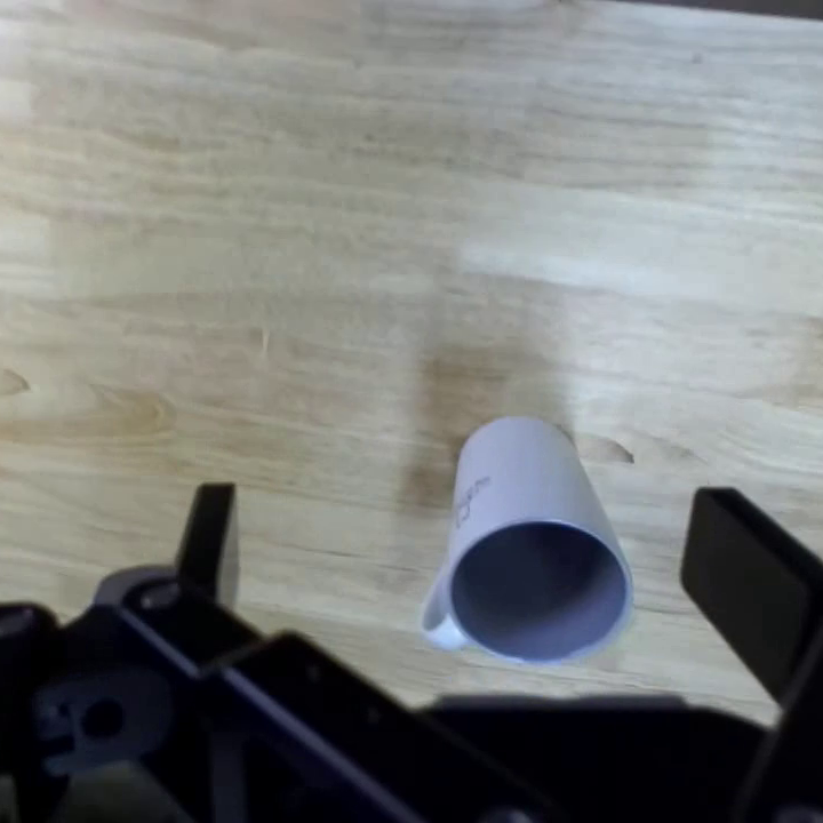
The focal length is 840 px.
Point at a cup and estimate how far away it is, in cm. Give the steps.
Position in the image: (530, 586)
Endpoints: (514, 660), (567, 439)
Span in the image = sqrt((567 - 514)^2 + (660 - 439)^2) = 227 px
Actual span: about 12.4 cm
Distance = focal length * actual span / span in the image = 840 * 12.4 / 227 = 45.9 cm
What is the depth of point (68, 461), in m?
0.552
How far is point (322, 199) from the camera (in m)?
0.456
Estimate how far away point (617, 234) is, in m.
0.440
